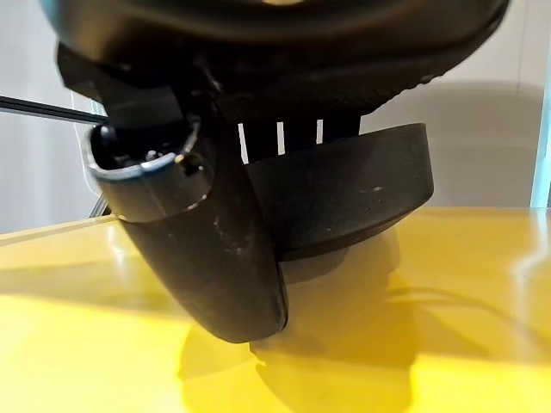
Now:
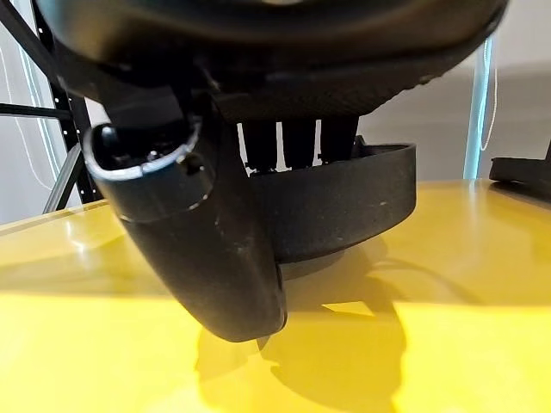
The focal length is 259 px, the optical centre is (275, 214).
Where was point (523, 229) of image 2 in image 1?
out of view
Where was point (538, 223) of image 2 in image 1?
out of view
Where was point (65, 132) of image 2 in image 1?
hidden
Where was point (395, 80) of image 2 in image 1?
on the gripper
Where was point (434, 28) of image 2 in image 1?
on the gripper
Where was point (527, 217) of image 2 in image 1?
out of view
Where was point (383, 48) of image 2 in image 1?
on the gripper
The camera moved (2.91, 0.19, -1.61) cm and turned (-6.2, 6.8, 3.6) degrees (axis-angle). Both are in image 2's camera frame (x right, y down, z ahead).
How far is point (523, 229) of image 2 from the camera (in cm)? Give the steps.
Same point in image 1: out of view, so can't triangulate
Depth ~ 18.4 cm
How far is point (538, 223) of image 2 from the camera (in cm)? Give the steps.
Same point in image 1: out of view, so can't triangulate
Depth ~ 19.2 cm
